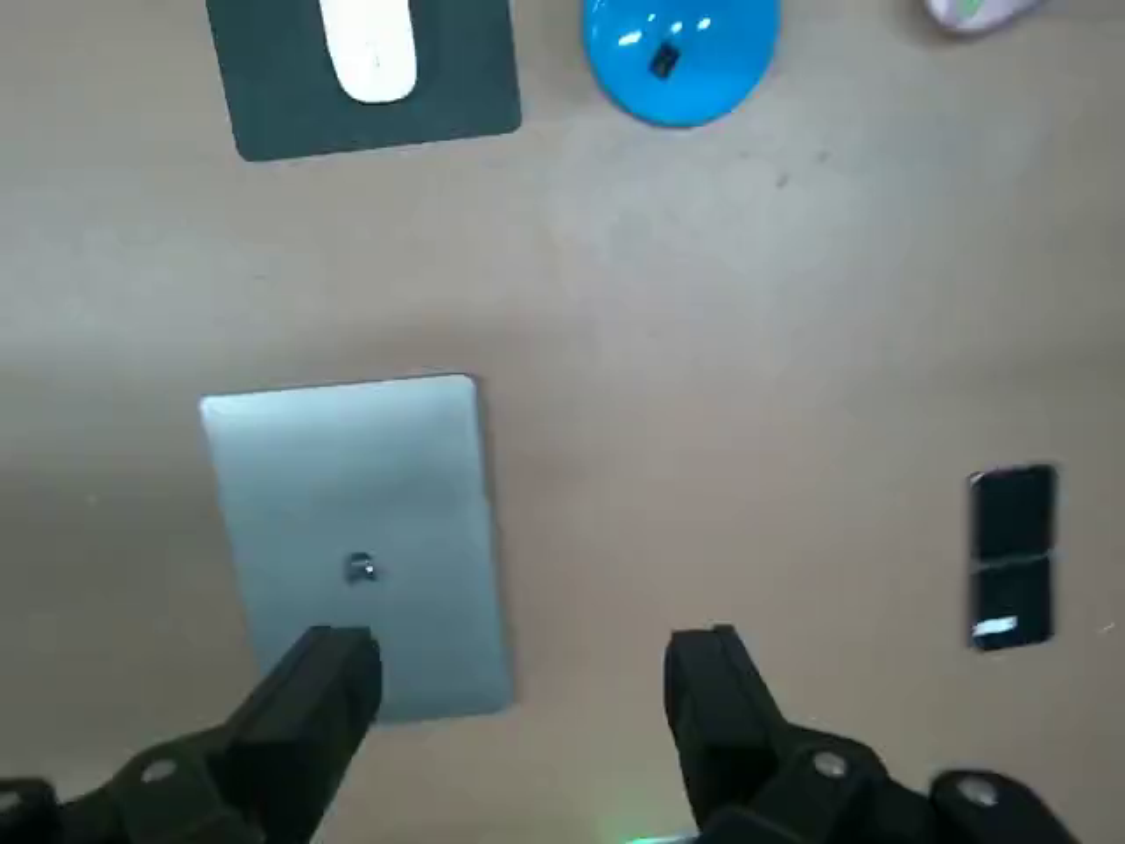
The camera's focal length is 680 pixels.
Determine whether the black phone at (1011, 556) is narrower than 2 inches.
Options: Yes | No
No
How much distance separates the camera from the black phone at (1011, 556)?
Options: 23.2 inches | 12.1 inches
23.2 inches
